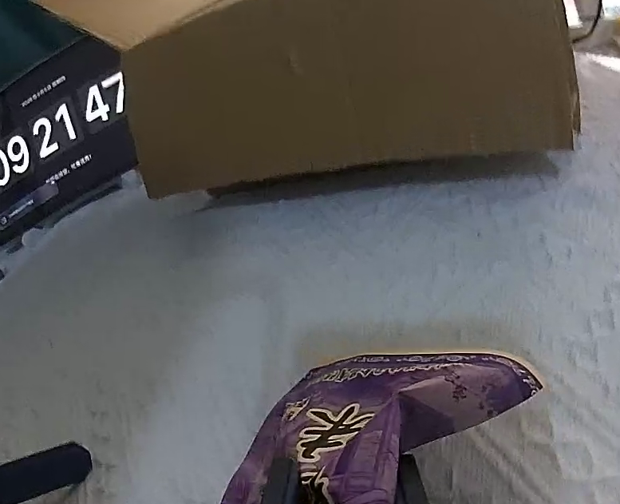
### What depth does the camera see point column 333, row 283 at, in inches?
It's roughly 9.0 inches from the lens.

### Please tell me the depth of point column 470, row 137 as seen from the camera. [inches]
9.0 inches, roughly.

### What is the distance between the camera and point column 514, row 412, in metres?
It's roughly 0.141 metres from the lens.

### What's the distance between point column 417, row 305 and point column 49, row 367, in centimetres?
22.9 centimetres

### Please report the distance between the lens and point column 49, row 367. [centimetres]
Point column 49, row 367 sits about 27.4 centimetres away.

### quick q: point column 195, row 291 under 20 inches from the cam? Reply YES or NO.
YES.

